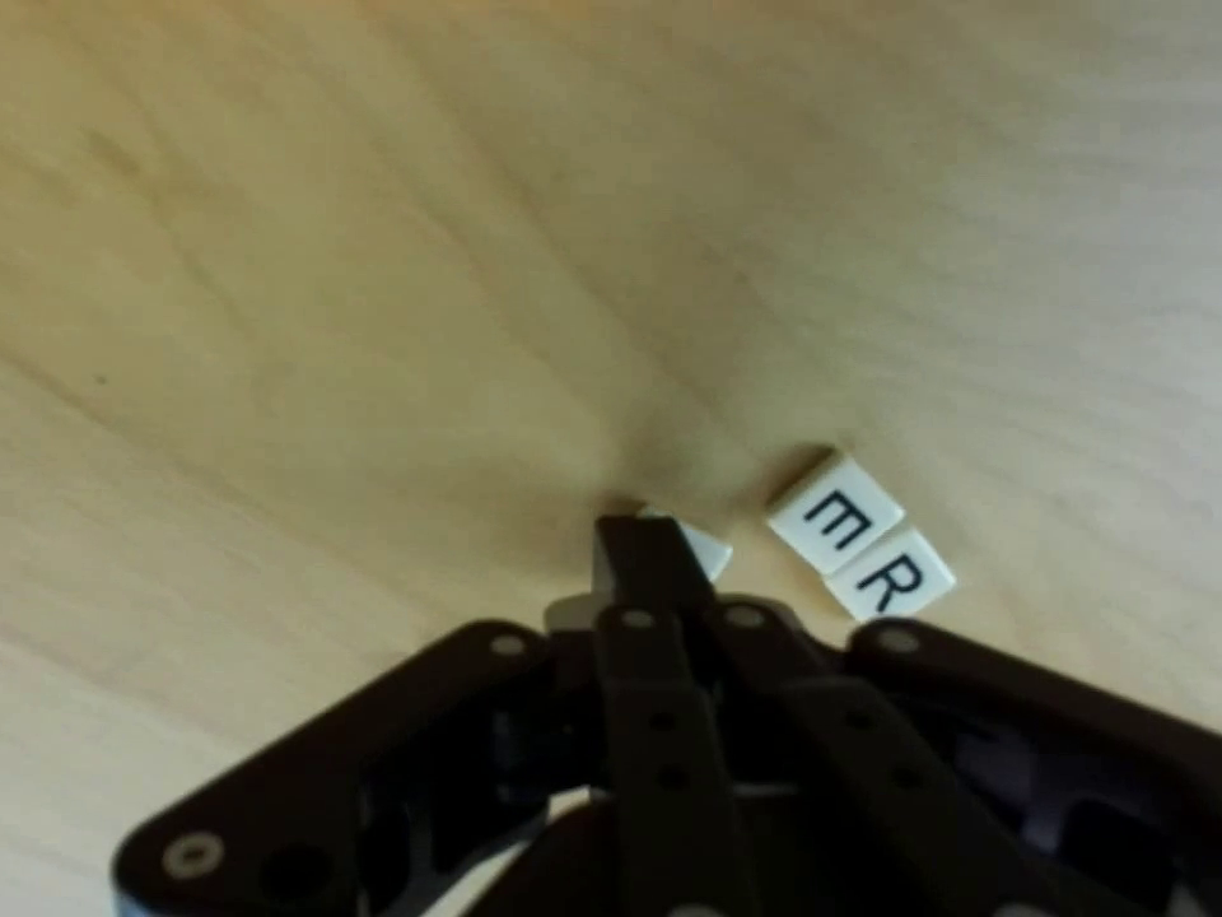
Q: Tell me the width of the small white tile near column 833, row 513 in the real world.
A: 2 centimeters
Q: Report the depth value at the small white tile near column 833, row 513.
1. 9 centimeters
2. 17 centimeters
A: 2
